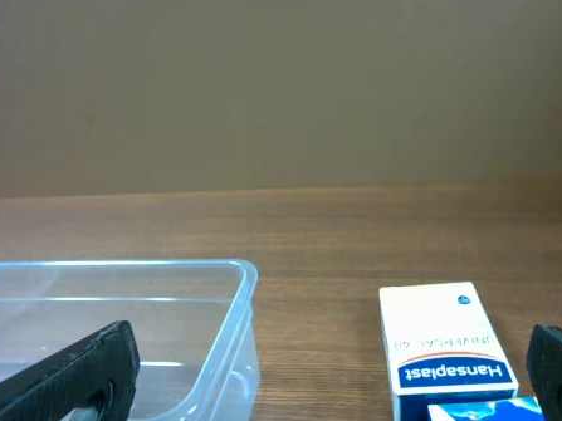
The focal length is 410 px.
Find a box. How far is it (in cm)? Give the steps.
Pixel: (445, 358)
Endpoints: (386, 355), (498, 342)
Apparent size = √((498 − 386)² + (355 − 342)²) = 113 px
Actual size ≈ 8.0 cm
Depth = focal length × actual size / apparent size = 410 × 8.0 / 113 = 29.0 cm
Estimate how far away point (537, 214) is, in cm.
52.6
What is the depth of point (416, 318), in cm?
31.5
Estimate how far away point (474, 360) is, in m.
0.277
